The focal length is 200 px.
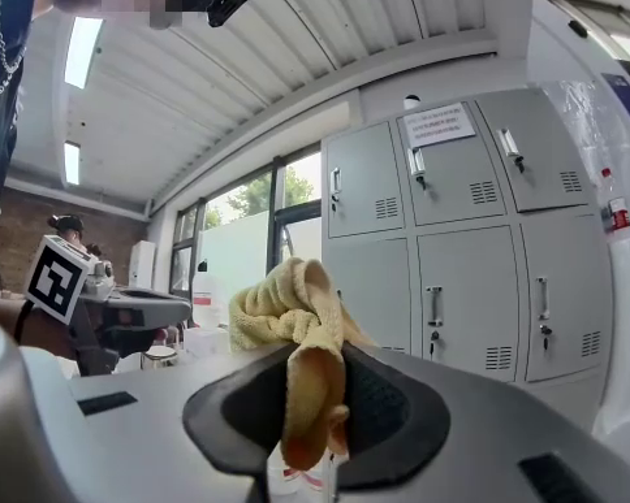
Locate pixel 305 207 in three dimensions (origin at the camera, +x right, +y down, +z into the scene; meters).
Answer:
(-0.089, -0.397, 1.725)

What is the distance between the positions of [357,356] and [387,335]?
51.7 cm

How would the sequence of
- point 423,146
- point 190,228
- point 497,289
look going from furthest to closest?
point 190,228
point 423,146
point 497,289

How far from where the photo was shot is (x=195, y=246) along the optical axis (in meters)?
2.773

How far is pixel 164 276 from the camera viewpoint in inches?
121.01

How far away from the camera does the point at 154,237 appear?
3246mm

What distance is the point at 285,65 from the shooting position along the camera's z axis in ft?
4.085

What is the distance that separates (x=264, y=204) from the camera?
6.952ft

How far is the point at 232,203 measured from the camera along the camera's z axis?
2490 millimetres

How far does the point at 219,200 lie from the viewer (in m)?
2.699

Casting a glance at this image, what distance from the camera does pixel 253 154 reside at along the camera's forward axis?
195.4 centimetres

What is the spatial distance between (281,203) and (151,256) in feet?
9.162

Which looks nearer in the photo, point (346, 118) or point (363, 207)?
point (363, 207)

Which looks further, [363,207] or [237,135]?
[237,135]

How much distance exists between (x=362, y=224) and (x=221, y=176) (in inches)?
94.22

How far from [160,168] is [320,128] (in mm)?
2595

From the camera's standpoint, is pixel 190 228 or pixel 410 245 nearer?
pixel 410 245

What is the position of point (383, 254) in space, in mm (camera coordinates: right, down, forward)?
(208, 9, 577)

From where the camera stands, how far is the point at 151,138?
1820mm

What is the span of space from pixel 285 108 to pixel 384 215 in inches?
61.50

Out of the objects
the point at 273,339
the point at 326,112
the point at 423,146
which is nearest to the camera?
the point at 273,339

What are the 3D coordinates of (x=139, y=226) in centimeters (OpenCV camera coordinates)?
(-379.9, -50.1, 343.4)

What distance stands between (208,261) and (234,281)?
2.329 feet
